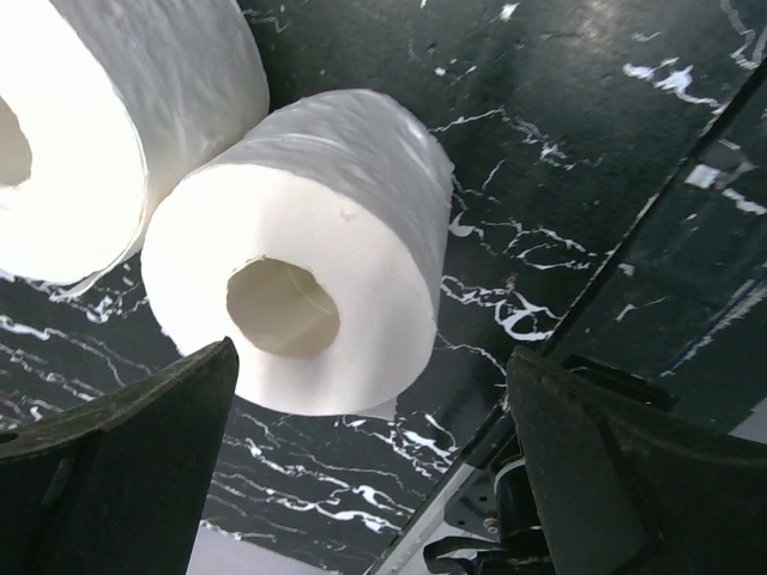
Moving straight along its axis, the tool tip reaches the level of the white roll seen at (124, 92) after 4.3 centimeters.
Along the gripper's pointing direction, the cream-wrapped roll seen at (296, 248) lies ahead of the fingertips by 2.1 centimeters.
